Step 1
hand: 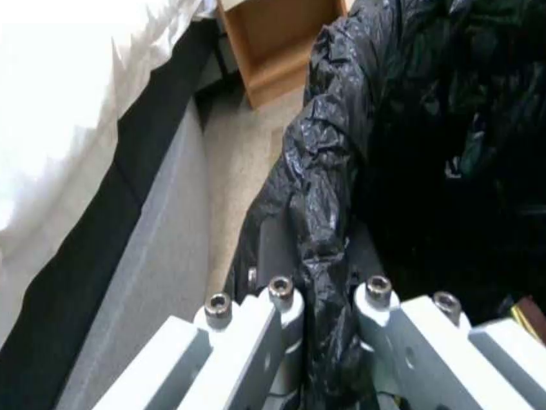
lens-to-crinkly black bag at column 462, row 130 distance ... 18 centimetres
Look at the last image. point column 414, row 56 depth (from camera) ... 15 centimetres
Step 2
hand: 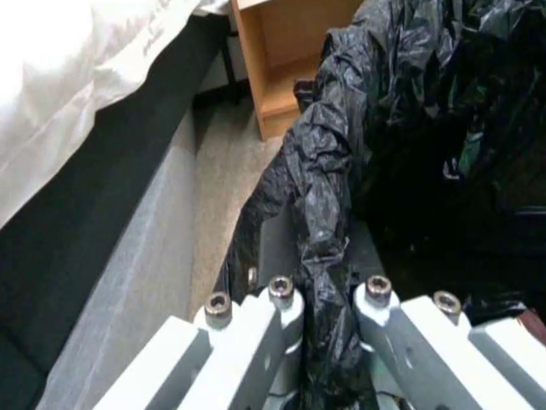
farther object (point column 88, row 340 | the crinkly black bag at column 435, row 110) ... point column 88, row 340
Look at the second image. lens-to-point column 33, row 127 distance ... 23 centimetres
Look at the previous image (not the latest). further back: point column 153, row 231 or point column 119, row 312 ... point column 153, row 231
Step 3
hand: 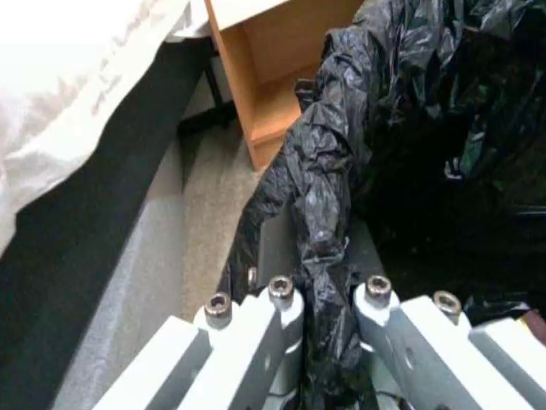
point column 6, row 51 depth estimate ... 22 centimetres
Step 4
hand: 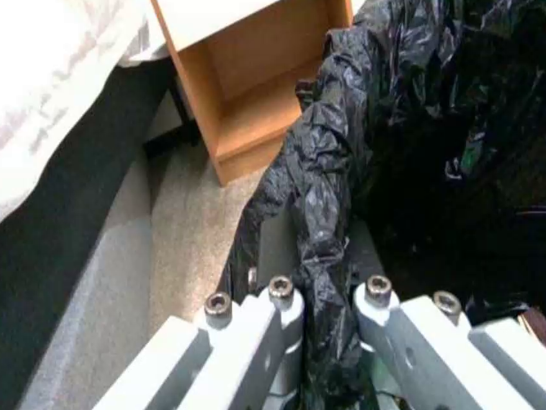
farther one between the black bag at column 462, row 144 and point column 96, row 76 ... point column 96, row 76
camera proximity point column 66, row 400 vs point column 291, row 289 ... point column 291, row 289
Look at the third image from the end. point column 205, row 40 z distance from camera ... 80 centimetres
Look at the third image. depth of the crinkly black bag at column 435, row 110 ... 17 centimetres
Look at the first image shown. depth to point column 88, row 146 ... 35 centimetres
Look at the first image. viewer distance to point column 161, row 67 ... 72 centimetres
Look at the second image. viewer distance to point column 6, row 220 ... 23 centimetres
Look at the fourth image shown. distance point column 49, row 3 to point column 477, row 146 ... 44 centimetres
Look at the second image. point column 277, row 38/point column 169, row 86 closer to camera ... point column 169, row 86
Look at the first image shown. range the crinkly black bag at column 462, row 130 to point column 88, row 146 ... 36 centimetres
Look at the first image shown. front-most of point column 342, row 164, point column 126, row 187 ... point column 342, row 164
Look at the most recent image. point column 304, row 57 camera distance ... 101 centimetres
